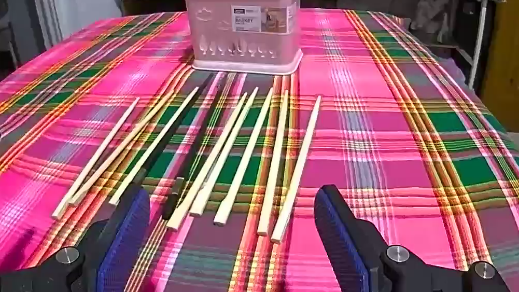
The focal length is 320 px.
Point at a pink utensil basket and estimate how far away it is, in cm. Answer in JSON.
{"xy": [241, 9], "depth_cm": 38.0}
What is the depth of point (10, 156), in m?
0.285
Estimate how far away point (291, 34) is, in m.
0.389
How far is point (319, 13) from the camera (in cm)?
69.8
